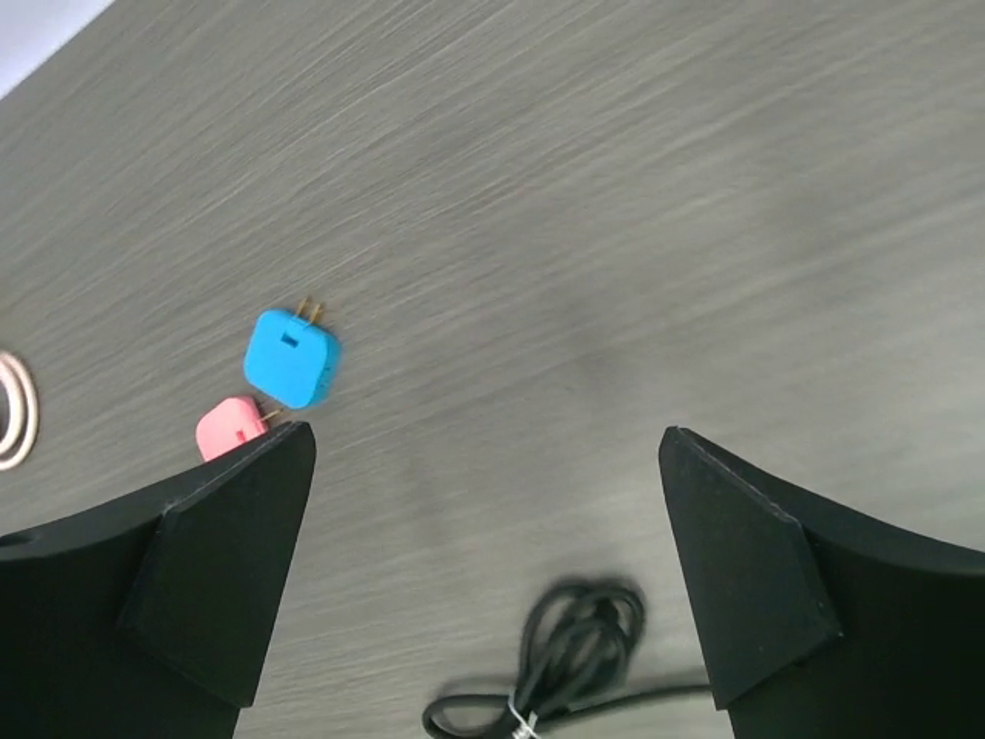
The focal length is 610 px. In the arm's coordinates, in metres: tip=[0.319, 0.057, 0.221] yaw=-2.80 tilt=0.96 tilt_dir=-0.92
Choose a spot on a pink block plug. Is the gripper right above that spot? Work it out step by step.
Pink block plug: pixel (234, 422)
Going straight down, the gripper lands at: (638, 409)
Gap right in the image ≈ -0.279 m
Gap up in the image ≈ -0.014 m
Image right, in the arm's axes = (cos(yaw), sin(yaw)) = (cos(-2.80), sin(-2.80)) = (-0.942, -0.335)
Image up, in the arm's axes = (-sin(yaw), cos(yaw)) = (0.335, -0.942)
Move = gap right × image right + gap up × image up = -0.279 × (-0.942, -0.335) + (-0.014) × (0.335, -0.942) = (0.258, 0.107) m
Goal = tip + move = (0.319, 0.057) + (0.258, 0.107) = (0.577, 0.164) m
Distance to move = √(0.258² + 0.107²) = 0.279 m
Lined up (within 0.02 m)? 0.279 ≥ 0.02, so no
